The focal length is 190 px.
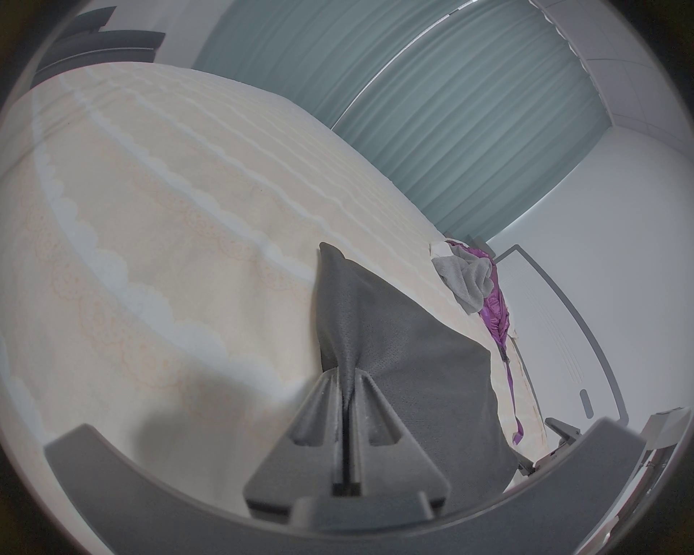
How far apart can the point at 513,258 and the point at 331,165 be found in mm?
1577

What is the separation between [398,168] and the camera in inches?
51.86

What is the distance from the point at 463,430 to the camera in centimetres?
12.5

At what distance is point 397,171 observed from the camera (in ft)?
4.381

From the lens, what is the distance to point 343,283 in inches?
5.29

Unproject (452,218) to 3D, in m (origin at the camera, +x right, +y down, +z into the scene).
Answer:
(0.957, -0.542, 1.507)

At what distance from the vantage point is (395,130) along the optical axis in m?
1.147

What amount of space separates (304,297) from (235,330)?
0.163 feet

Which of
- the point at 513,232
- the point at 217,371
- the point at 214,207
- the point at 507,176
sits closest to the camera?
the point at 217,371

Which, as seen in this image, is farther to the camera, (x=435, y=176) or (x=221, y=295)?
(x=435, y=176)

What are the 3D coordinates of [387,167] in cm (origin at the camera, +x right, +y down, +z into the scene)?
(32.1, -87.0, 132.5)

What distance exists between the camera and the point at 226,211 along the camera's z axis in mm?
116

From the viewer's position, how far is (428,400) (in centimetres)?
12.4

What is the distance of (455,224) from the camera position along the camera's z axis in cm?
154.1

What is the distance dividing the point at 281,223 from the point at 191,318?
0.104 meters

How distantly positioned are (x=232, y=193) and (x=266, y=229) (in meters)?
0.044

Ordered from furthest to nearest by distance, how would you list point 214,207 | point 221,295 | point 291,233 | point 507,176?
point 507,176 → point 291,233 → point 214,207 → point 221,295

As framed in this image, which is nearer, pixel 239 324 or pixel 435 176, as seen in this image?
pixel 239 324

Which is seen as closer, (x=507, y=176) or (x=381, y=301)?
(x=381, y=301)

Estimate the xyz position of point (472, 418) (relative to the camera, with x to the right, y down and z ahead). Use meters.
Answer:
(0.130, 0.145, 0.142)

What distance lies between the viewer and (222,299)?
84 millimetres

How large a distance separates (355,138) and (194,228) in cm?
153.0

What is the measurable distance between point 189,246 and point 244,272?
0.036 metres
